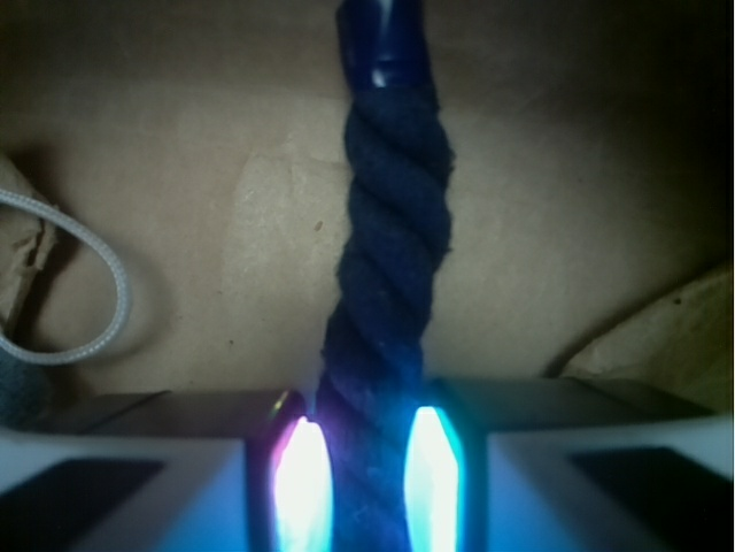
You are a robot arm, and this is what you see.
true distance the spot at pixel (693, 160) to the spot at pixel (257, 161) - 7.7 cm.
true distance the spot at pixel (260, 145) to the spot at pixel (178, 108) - 1.6 cm.
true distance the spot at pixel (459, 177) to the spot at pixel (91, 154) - 6.6 cm.
